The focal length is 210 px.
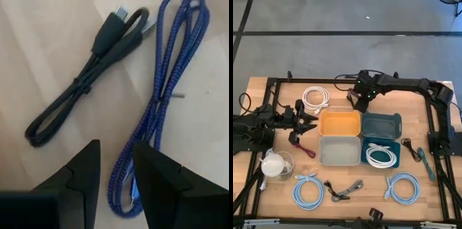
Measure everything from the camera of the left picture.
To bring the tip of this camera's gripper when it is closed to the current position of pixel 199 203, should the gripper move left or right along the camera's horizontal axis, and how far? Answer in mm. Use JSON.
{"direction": "right", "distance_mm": 19}

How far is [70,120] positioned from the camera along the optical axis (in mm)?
142

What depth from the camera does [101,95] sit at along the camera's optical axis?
5.64 inches

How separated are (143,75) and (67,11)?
0.070m

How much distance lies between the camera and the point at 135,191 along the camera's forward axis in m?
0.140

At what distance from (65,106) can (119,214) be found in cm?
8.1

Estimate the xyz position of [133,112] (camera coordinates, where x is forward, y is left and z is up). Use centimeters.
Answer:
(14.4, -1.3, 0.2)

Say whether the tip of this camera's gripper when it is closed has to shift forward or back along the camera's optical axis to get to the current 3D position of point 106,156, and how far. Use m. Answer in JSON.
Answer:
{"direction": "forward", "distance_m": 0.033}

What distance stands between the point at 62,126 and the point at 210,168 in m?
0.105

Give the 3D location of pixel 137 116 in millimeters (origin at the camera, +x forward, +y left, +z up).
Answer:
(144, -16, -2)

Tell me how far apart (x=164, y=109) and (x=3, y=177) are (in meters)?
0.121

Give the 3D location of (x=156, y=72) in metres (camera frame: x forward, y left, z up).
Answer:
(0.142, -0.028, 0.028)

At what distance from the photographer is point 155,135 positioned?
141 mm

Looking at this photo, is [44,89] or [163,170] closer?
[163,170]

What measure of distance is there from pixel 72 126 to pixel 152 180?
7.8cm

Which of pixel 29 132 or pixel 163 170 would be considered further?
pixel 29 132

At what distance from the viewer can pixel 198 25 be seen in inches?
5.61

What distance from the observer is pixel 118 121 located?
0.471ft

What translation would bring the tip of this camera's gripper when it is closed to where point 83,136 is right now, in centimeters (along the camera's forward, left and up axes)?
(3.2, 2.4, 0.2)

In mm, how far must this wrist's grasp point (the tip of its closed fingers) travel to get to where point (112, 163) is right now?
37

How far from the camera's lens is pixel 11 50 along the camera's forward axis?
141mm

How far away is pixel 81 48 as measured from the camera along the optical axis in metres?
0.143

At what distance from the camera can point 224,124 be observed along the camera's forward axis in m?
0.146

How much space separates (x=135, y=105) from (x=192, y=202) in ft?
0.307

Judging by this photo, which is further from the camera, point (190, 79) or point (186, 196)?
point (190, 79)
